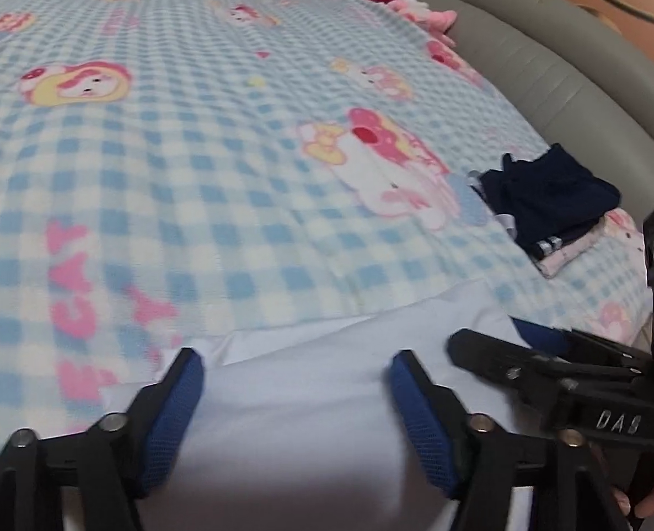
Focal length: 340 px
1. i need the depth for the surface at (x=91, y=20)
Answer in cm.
33.7
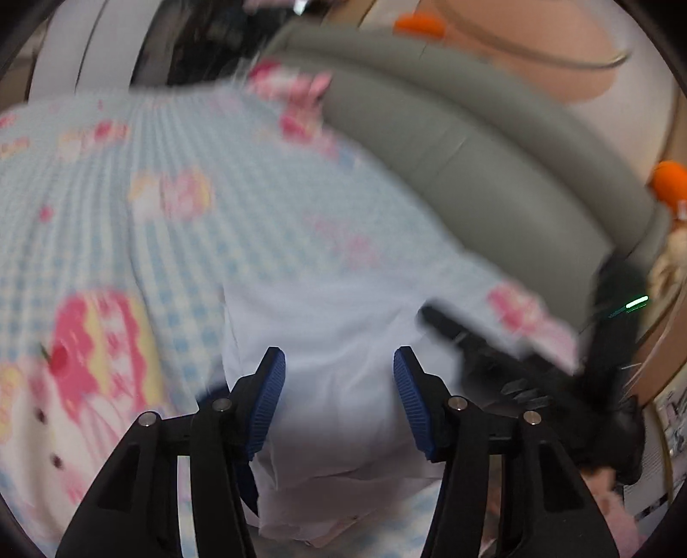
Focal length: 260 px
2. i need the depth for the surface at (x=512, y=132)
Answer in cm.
44.4
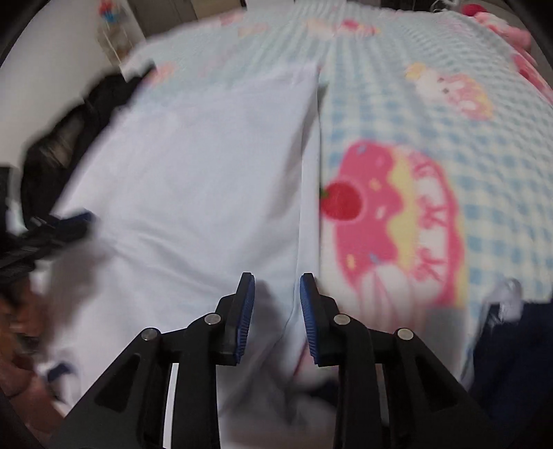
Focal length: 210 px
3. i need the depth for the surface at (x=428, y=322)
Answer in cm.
9.3
